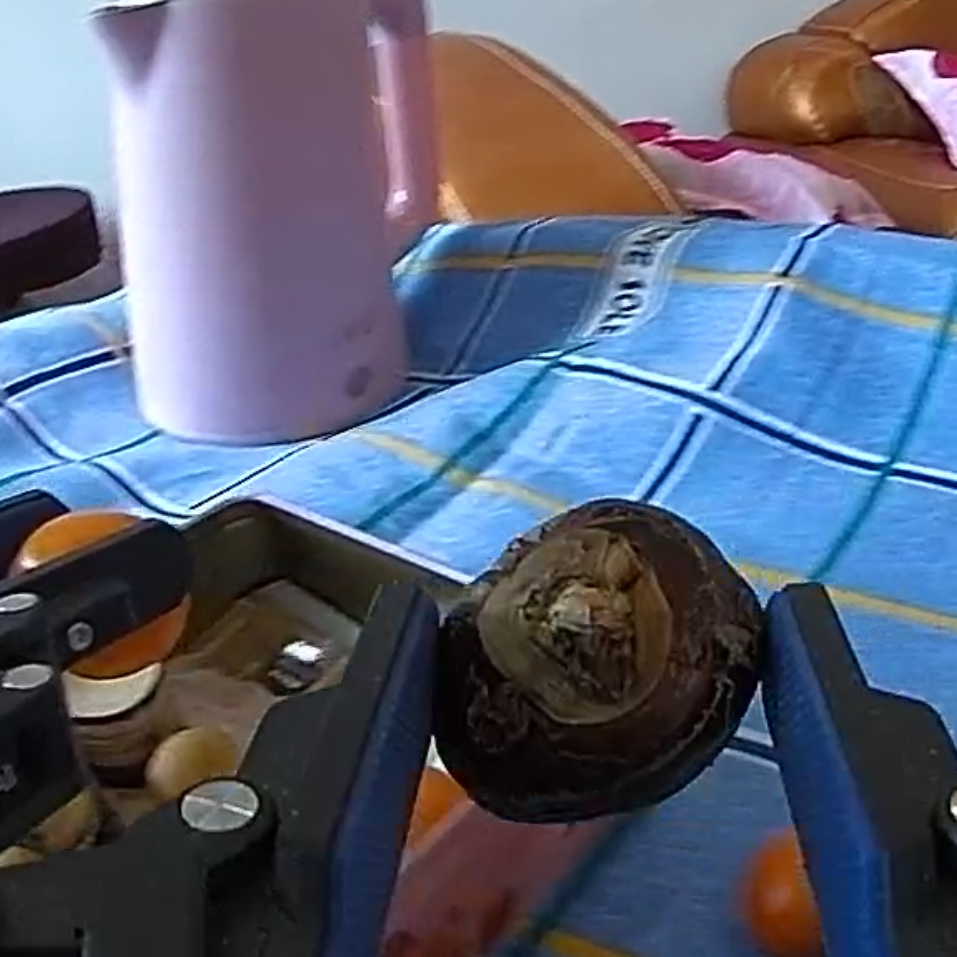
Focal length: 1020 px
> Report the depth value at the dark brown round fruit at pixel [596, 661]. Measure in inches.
Approx. 4.3 in.
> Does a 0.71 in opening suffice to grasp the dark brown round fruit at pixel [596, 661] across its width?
Nope.
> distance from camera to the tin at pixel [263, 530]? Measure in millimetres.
Approx. 313 mm.
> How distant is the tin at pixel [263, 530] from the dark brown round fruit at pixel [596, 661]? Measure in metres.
Approx. 0.232 m.
